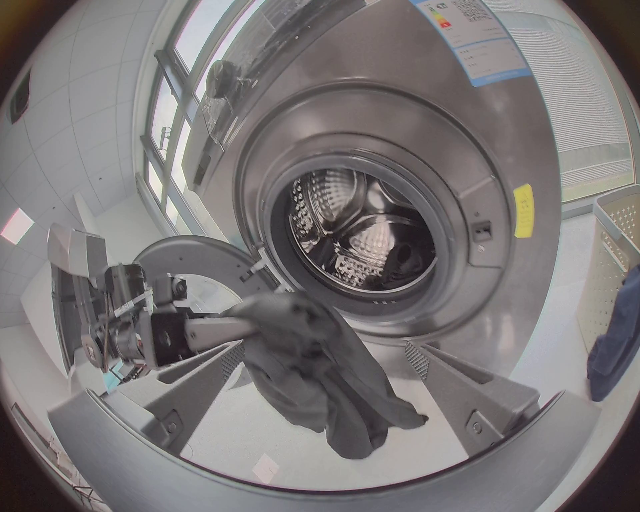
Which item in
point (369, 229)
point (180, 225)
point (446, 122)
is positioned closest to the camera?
point (446, 122)

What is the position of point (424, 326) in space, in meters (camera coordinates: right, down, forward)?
(0.192, 0.129, 0.275)

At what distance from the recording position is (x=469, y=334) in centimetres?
22.0

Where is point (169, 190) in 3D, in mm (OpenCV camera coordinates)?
(-2325, -1025, 2059)

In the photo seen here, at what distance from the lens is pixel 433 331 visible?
26.9 centimetres

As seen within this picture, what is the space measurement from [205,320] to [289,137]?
0.229 metres

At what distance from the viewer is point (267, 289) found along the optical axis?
378mm

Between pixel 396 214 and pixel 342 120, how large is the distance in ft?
1.190

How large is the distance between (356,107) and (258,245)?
1.049 feet

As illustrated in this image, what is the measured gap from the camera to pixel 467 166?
0.120 metres

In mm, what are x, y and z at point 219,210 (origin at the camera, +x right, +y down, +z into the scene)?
(-234, -105, 361)

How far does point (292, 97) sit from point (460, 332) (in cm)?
41.5

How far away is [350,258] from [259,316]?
1.695ft

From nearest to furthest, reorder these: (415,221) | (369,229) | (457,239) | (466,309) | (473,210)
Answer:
(473,210) < (457,239) < (466,309) < (415,221) < (369,229)

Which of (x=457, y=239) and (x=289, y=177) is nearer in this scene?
(x=457, y=239)

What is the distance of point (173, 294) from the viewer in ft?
0.493

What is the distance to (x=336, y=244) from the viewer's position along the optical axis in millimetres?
650

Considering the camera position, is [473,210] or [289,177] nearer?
[473,210]

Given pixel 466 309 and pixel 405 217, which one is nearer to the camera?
pixel 466 309

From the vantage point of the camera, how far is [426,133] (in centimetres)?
12.3

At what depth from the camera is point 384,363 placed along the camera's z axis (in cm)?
42.5

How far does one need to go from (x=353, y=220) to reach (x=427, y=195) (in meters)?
0.397

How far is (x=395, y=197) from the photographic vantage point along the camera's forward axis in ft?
1.412
